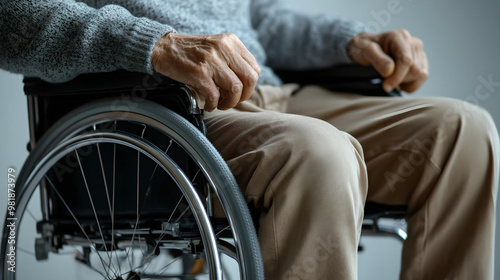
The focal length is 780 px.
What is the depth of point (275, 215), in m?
1.11
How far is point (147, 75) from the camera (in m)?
1.16
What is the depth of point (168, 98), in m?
1.17
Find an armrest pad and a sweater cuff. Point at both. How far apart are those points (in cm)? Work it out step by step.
Armrest pad: pixel (99, 84), depth ≈ 120.4 cm
Sweater cuff: pixel (142, 44), depth ≈ 115.6 cm
Difference in the image plane ≈ 9.2 cm
Depth difference = 120.4 − 115.6 = 4.8 cm
Distance = √(difference in the image plane² + depth difference²) = √(9.2² + 4.8²) = 10.4 cm
